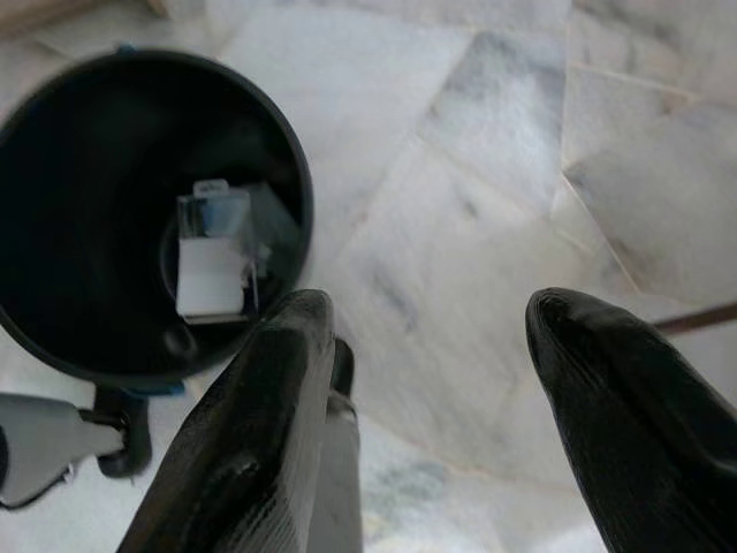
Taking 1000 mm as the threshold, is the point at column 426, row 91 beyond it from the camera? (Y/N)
N.
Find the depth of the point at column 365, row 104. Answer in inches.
27.3 in.
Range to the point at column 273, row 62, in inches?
27.6 in.
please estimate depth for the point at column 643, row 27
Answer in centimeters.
70.9 cm.
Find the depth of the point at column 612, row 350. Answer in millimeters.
68 mm.
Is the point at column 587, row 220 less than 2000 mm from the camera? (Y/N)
Y.
